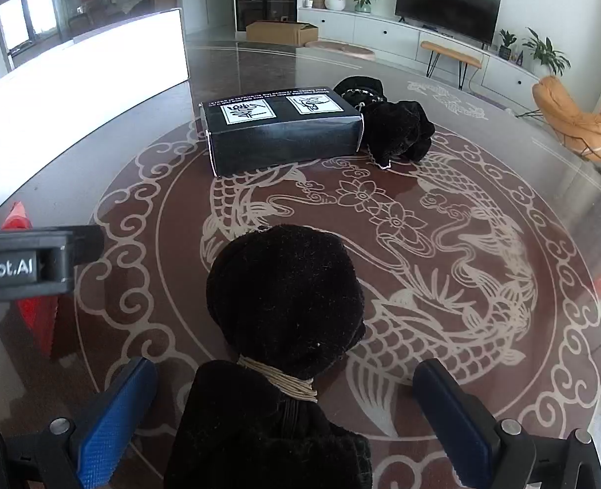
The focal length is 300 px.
point (248, 478) to point (199, 430) dist (millimeters) = 19
deeper object, point (501, 124) vs point (248, 478) = point (501, 124)
greater camera distance (point (515, 321), point (199, 430)) = point (515, 321)
point (464, 352) camera depth (millimeters) = 119
real distance point (461, 419) to point (464, 352) (millimeters) = 57
